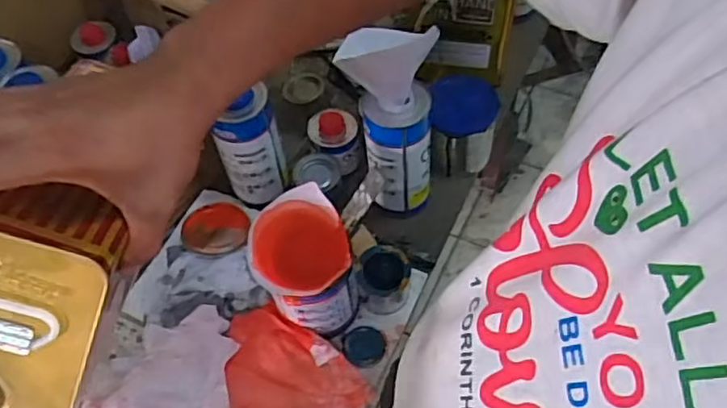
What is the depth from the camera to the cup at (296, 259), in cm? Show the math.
Edge pixels: (314, 182), (314, 331)
Actual span parallel to the image plane ≈ 17.9 cm
Span in the image = 331 − 182 = 149 px
Focal length ≈ 640 px
Distance from the camera = focal length × actual span ÷ span in the image = 640 × 17.9 ÷ 149 = 76.9 cm
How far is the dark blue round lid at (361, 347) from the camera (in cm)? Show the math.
Edge pixels: (341, 346), (386, 346)
Actual span parallel to the image plane ≈ 5.6 cm
Span in the image = 386 − 341 = 45 px
Distance from the camera = focal length × actual span ÷ span in the image = 640 × 5.6 ÷ 45 = 79.6 cm
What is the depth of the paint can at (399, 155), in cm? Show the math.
Edge pixels: (369, 93), (387, 210)
Actual span parallel to the image plane ≈ 15.7 cm
Span in the image = √((387 − 369)² + (210 − 93)²) = 118 px
Distance from the camera = focal length × actual span ÷ span in the image = 640 × 15.7 ÷ 118 = 85.2 cm
